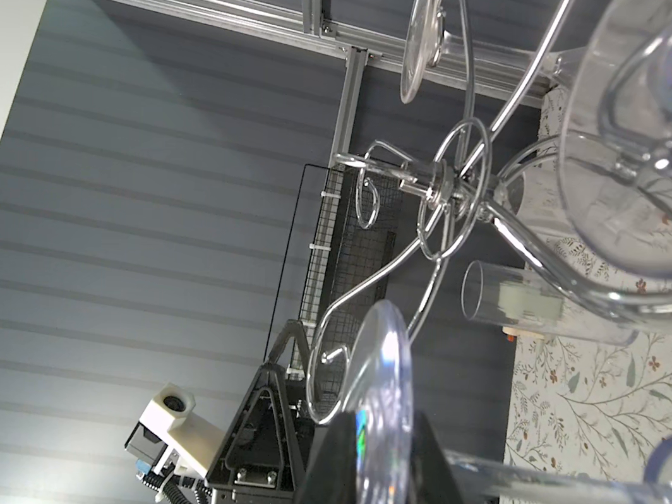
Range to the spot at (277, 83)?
78.6 centimetres
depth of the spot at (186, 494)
39.4 centimetres
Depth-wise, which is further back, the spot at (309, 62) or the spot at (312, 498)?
The spot at (309, 62)
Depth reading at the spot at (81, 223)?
76.9 centimetres
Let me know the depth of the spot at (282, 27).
76.8 centimetres
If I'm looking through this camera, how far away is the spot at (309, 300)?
75.8 centimetres
